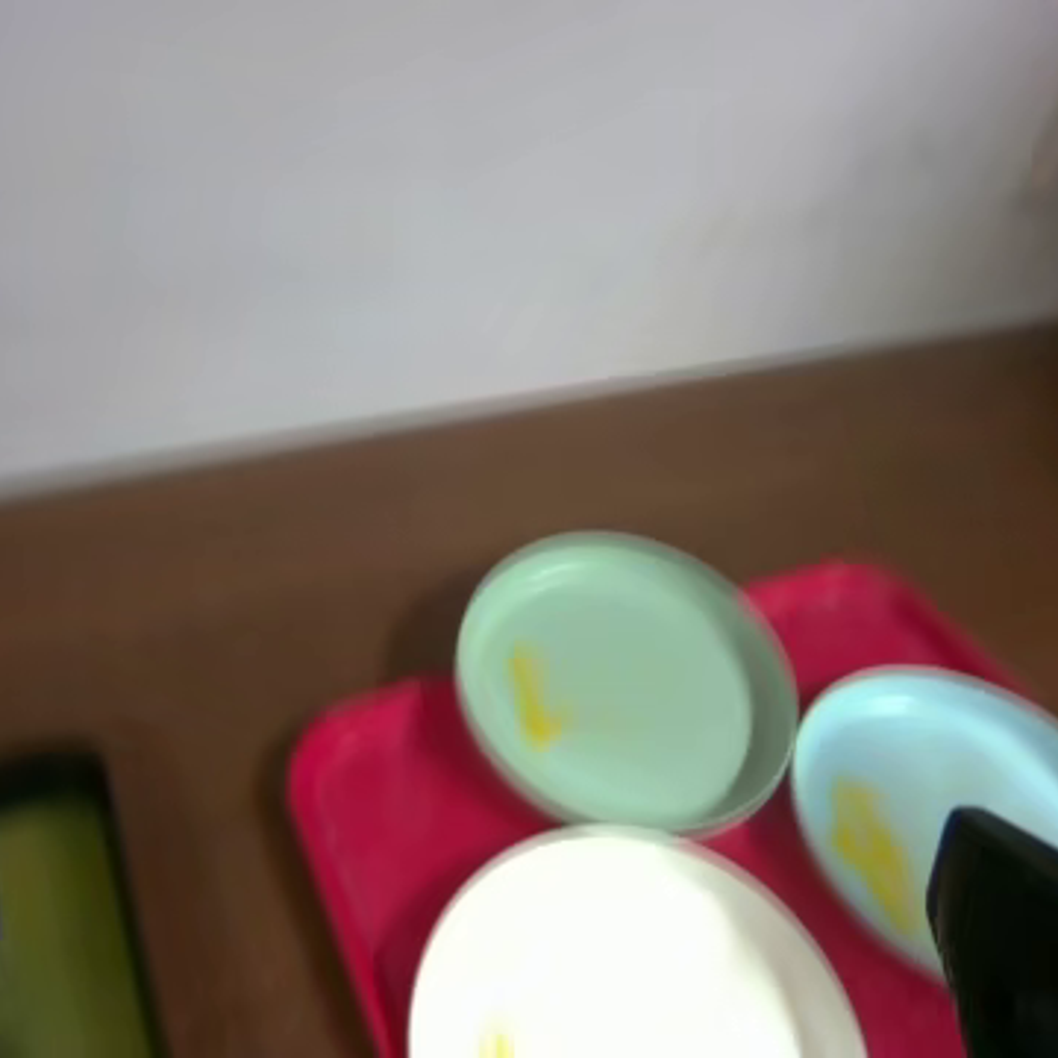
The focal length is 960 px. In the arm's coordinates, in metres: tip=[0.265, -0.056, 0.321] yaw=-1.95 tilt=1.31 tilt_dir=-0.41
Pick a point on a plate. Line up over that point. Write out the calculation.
Plate: pixel (615, 950)
Spot straight below the gripper: below the image
Offset right in the image: about 0.098 m
Offset up in the image: about 0.150 m
Image right, in the arm's axes = (cos(yaw), sin(yaw)) = (cos(-1.95), sin(-1.95)) = (-0.370, -0.929)
Image up, in the arm's axes = (-sin(yaw), cos(yaw)) = (0.929, -0.370)
Move = offset right * image right + offset up * image up = 0.098 * (-0.370, -0.929) + 0.150 * (0.929, -0.370) = (0.103, -0.147) m
Target = tip + move = (0.265, -0.056) + (0.103, -0.147) = (0.368, -0.203) m
Length of the move = sqrt(0.103^2 + (-0.147)^2) = 0.179 m
Already lined up (within 0.02 m)? 0.179 >= 0.02, so no
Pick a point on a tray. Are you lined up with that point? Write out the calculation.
Tray: pixel (404, 809)
Spot straight below the gripper: below the image
Offset right in the image: about -0.001 m
Offset up in the image: about 0.216 m
Image right, in the arm's axes = (cos(yaw), sin(yaw)) = (cos(-1.95), sin(-1.95)) = (-0.370, -0.929)
Image up, in the arm's axes = (-sin(yaw), cos(yaw)) = (0.929, -0.370)
Move = offset right * image right + offset up * image up = -0.001 * (-0.370, -0.929) + 0.216 * (0.929, -0.370) = (0.201, -0.079) m
Target = tip + move = (0.265, -0.056) + (0.201, -0.079) = (0.466, -0.135) m
Length of the move = sqrt(0.201^2 + (-0.079)^2) = 0.216 m
Lined up (within 0.02 m)? 0.216 >= 0.02, so no
